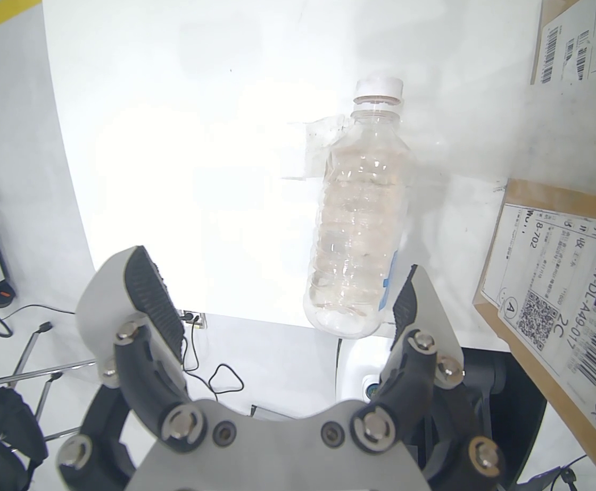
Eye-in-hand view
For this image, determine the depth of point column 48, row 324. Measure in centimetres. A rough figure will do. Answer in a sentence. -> Point column 48, row 324 appears at a camera distance of 128 cm.
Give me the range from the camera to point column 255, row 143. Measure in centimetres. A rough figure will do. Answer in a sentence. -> Looking through the camera, point column 255, row 143 is about 22 cm away.
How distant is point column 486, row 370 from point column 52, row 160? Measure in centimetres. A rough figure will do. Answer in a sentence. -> The segment joining point column 52, row 160 and point column 486, row 370 has a length of 169 cm.
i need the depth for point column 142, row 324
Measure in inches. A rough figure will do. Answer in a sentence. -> In camera coordinates, point column 142, row 324 has a depth of 3 in.
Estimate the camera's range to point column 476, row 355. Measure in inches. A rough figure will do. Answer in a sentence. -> Point column 476, row 355 sits 25 in from the camera.
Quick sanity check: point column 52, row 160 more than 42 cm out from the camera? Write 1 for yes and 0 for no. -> 1
